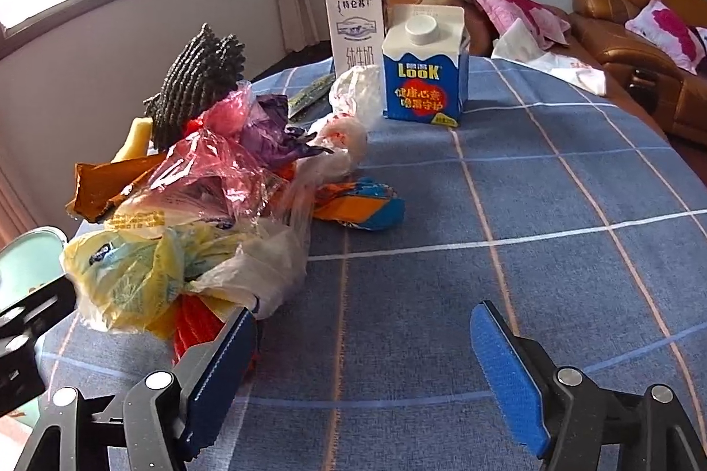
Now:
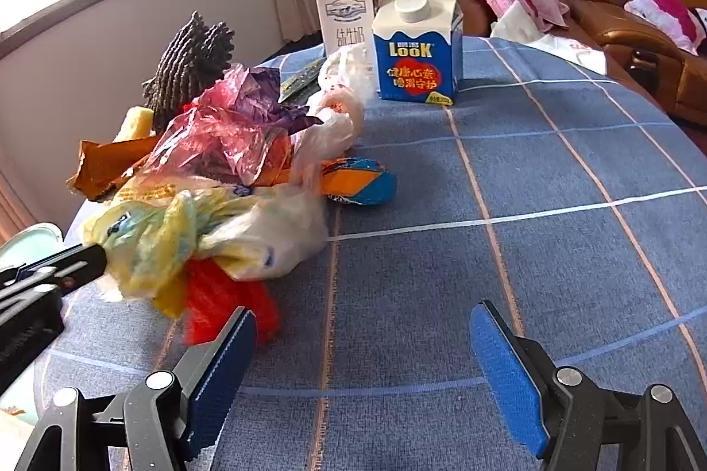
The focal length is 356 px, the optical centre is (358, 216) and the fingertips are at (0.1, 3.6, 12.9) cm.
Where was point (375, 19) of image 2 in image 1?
[385, 40]
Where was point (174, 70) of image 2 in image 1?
[186, 81]
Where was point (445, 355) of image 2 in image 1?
[451, 370]
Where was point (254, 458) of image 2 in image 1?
[269, 466]
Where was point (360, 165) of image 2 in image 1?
[368, 191]
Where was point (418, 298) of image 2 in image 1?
[425, 316]
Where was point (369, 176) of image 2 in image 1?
[378, 203]
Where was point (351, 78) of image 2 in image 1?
[360, 99]
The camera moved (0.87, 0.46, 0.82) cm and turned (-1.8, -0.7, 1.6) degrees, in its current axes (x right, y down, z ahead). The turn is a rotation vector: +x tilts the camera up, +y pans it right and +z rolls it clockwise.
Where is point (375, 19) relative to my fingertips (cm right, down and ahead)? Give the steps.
Match in image 1: (385, 40)
Lens distortion: large, but it mostly cancels out here
With the camera's turn undone = (385, 40) rotated by (1.8, 0.7, -1.6) degrees = (385, 25)
Parallax in x = 385 - 375 = 10 px
Pixels from centre = 385 - 358 = 27 px
Depth = (focal length * move right - pixels from centre * move ahead) / parallax = (356 * 0.87 - 27 * 0.82) / 10 = (309.72 - 22.14) / 10 = 287.58 / 10 = 28.8 cm
Right of the camera ≈ 1.5 cm
Down from the camera ≈ -17.9 cm
Offset = (right, down, depth) - fingertips = (1.5, -17.9, 28.8) - (0.1, 3.6, 12.9) = (1.4, -21.5, 15.9) cm
Would closing now pinch that exact spot? no
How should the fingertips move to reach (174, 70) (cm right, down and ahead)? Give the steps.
Match in image 1: (186, 81)
Lens distortion: too large to triangulate
Depth by eye ≈ 17.8 cm
Right of the camera ≈ -10.9 cm
Down from the camera ≈ -8.7 cm
Offset = (right, down, depth) - fingertips = (-10.9, -8.7, 17.8) - (0.1, 3.6, 12.9) = (-11.0, -12.3, 4.9) cm
Would closing now pinch that exact spot? no
